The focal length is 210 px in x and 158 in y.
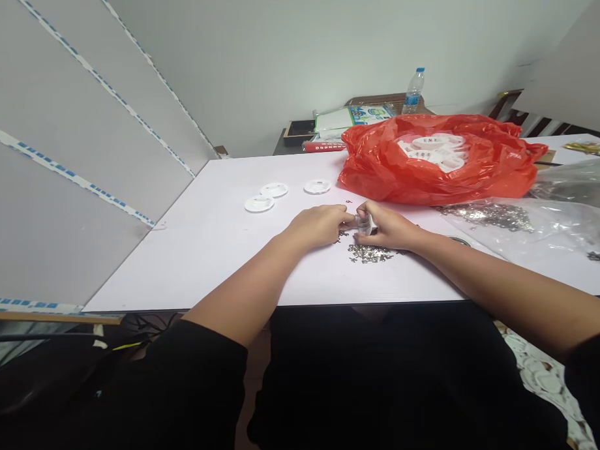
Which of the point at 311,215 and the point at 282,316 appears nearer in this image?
the point at 311,215

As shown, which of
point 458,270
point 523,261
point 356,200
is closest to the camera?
point 458,270

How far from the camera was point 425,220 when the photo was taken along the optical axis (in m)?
0.38

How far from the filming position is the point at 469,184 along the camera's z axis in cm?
29.3

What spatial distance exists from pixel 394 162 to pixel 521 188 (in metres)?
0.26

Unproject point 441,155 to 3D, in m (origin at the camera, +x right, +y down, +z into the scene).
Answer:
(0.299, -0.194, 0.403)

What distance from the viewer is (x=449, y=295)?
0.27 metres

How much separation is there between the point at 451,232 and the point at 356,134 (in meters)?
0.37

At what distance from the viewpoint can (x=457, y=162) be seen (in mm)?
362

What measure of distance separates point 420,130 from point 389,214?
1.208 ft

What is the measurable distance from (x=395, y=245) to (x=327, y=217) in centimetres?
12.2

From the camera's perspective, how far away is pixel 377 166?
37.3 centimetres

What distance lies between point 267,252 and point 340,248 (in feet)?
0.44

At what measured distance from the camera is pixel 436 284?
284 millimetres

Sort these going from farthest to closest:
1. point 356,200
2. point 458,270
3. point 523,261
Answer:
point 356,200, point 523,261, point 458,270

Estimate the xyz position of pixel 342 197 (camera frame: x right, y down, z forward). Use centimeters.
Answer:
(9.9, -8.6, 46.7)

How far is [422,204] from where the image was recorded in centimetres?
40.1

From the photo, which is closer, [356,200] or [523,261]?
[523,261]

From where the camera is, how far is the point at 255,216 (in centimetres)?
45.9

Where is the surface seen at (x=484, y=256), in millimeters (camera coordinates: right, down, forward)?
(234, 54, 239)

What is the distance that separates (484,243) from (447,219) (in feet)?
0.27

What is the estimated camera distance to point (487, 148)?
34.9 cm

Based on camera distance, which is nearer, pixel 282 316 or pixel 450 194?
pixel 450 194
